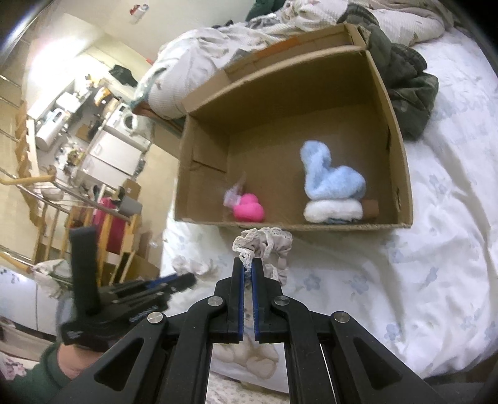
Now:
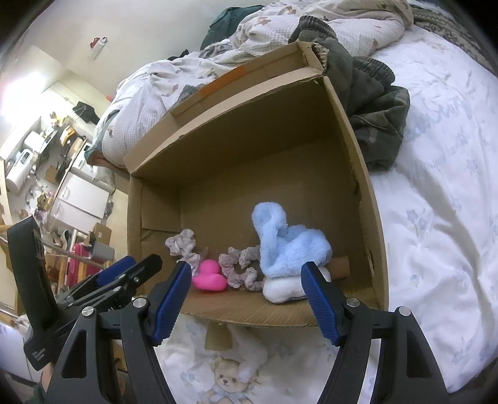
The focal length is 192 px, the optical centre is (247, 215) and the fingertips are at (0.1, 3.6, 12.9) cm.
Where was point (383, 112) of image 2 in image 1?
[414, 89]
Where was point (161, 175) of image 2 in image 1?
[215, 118]
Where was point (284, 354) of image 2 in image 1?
[312, 287]
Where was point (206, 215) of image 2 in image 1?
[253, 156]
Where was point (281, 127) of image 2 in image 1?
[328, 87]
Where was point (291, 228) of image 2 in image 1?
[333, 165]
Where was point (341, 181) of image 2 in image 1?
[375, 139]
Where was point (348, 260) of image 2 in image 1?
[378, 202]
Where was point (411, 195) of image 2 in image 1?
[434, 163]
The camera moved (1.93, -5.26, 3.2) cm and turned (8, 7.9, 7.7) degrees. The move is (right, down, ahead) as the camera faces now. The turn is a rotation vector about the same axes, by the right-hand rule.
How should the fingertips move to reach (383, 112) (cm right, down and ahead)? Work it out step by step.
Same point in image 1: (414, 89)
Lens distortion: too large to triangulate
Depth ≈ 15.1 cm
Right of the camera ≈ 15.2 cm
Down from the camera ≈ -11.6 cm
Offset = (right, down, depth) − fingertips = (15.2, -11.6, 15.1) − (0.1, 3.6, 12.9) = (15.1, -15.2, 2.2) cm
Between the fingers? no
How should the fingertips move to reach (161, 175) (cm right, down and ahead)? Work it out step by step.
Same point in image 1: (215, 118)
Lens distortion: too large to triangulate
Depth ≈ 26.6 cm
Right of the camera ≈ -13.1 cm
Down from the camera ≈ -6.1 cm
Offset = (right, down, depth) − fingertips = (-13.1, -6.1, 26.6) − (0.1, 3.6, 12.9) = (-13.2, -9.7, 13.7) cm
Between the fingers? no
